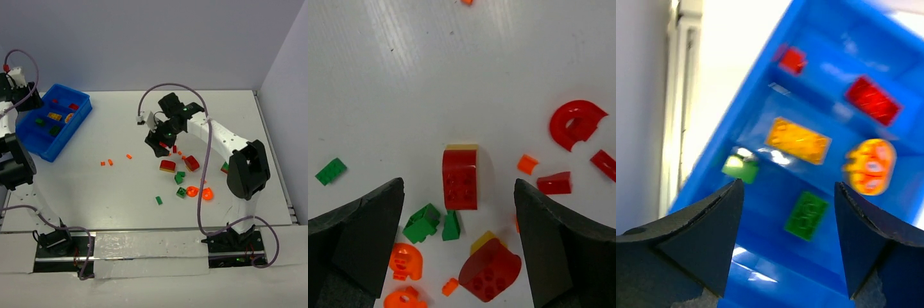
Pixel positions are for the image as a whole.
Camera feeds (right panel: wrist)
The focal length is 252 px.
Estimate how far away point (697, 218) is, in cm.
8.8
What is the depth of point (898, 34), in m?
0.241
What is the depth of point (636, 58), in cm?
23.8
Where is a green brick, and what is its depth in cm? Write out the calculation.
Pixel: (807, 215)
Edges: (795, 235), (817, 195)
Apparent span = √((817 - 795)² + (235 - 195)²) = 46 px
True span ≈ 4.9 cm
Distance = focal length × true span / apparent span = 252 × 4.9 / 46 = 26.8 cm
